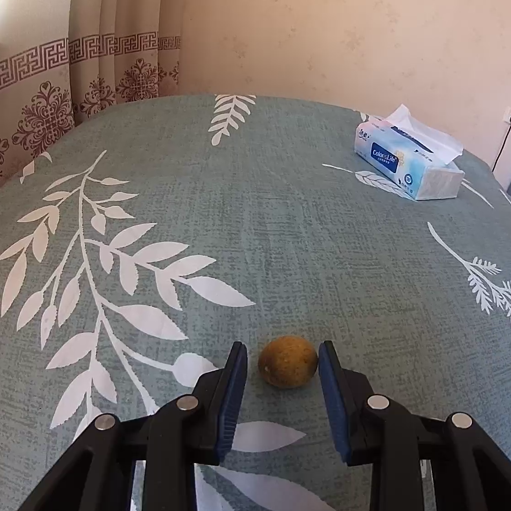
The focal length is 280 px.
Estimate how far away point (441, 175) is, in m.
0.263
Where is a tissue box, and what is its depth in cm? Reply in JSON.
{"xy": [409, 164], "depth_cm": 26.4}
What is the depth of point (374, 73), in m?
0.818
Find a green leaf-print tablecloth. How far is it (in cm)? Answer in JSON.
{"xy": [286, 232], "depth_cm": 20.8}
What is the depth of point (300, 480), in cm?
10.1
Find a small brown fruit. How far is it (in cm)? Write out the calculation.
Position in the image: (288, 362)
Opposite edges: (287, 335), (287, 389)
Size in the image = 389 - 335 = 54 px
Real size ≈ 2.6 cm
Depth = focal length * real size / size in the image = 280 * 2.6 / 54 = 13.5 cm
